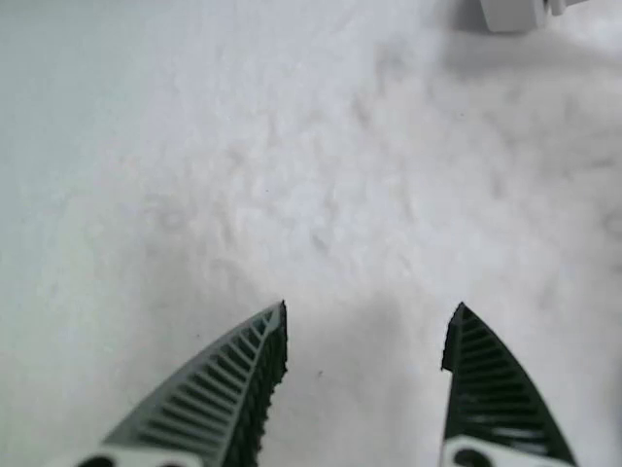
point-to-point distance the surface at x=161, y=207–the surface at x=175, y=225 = 10 millimeters
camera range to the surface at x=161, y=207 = 177 millimeters
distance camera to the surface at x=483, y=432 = 80 millimeters
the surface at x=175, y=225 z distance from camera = 173 millimeters
